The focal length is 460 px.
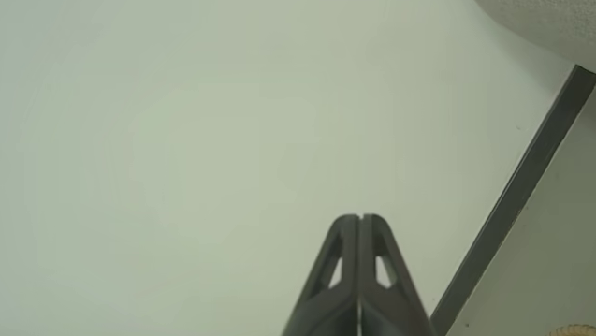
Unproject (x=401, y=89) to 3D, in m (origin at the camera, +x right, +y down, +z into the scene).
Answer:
(0.140, -0.107, 0.618)

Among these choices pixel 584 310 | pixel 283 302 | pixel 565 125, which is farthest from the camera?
pixel 283 302

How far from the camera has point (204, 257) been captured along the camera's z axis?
0.722 metres

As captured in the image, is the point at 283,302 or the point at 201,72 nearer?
the point at 201,72

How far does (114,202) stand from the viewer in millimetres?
673

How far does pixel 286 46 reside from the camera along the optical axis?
0.590 m

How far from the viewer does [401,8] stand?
0.572 m

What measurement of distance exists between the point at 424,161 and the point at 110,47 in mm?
424

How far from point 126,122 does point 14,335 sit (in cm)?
41.8

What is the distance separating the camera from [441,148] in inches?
25.92

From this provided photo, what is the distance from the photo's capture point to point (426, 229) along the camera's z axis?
2.363 feet

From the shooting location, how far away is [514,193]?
694 millimetres

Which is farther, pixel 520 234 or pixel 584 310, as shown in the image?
pixel 520 234

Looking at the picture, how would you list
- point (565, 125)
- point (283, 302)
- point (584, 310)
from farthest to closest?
point (283, 302)
point (565, 125)
point (584, 310)

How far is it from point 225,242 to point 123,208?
145mm

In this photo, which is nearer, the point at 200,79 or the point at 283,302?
the point at 200,79

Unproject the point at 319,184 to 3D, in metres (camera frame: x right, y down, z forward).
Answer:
(0.031, 0.024, 0.676)

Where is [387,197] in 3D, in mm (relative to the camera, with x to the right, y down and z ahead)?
(136, 43, 689)

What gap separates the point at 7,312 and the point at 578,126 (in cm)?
89.8

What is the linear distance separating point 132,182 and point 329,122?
27.6cm

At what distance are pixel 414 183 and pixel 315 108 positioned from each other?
19.1cm

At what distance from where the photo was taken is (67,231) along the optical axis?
0.688 m

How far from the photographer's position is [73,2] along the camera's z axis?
55.5 cm
